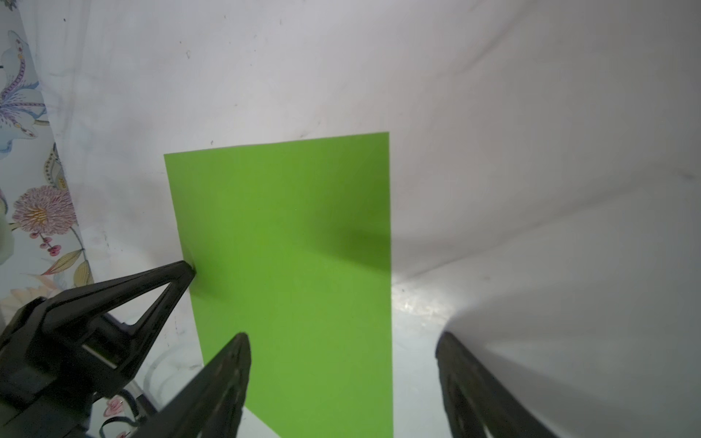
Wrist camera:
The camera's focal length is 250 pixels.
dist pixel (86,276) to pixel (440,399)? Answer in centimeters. Close to 72.5cm.
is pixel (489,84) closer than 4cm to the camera no
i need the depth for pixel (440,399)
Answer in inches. Pixel (440,399) sits about 4.0in away.
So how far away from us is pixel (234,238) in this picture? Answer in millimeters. 162mm from the camera.
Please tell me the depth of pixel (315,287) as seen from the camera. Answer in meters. 0.129m, roughly.
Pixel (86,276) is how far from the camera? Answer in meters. 0.522m from the camera.
